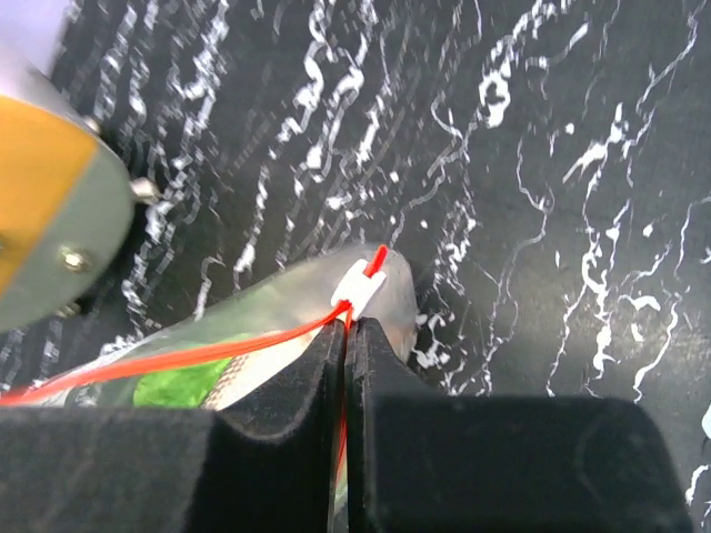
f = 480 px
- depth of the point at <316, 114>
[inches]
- 17.1 in.
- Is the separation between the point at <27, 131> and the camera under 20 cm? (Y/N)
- N.
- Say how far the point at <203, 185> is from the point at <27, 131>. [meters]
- 0.151 m.
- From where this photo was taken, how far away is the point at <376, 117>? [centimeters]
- 40.9 cm.
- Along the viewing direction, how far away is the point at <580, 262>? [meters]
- 0.324 m.
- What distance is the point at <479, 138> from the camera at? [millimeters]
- 368 mm.
